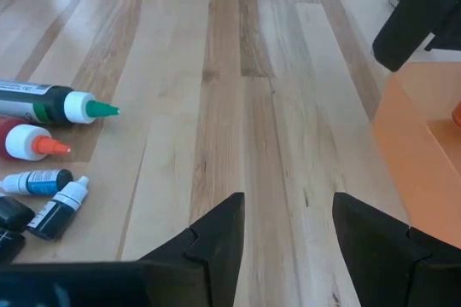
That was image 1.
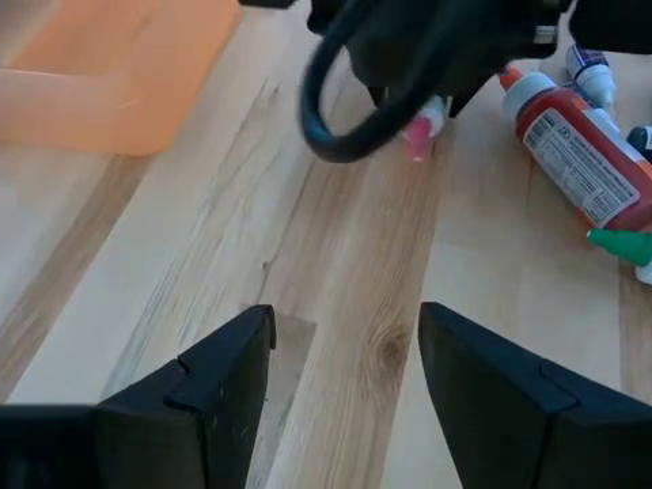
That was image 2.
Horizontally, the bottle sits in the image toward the right.
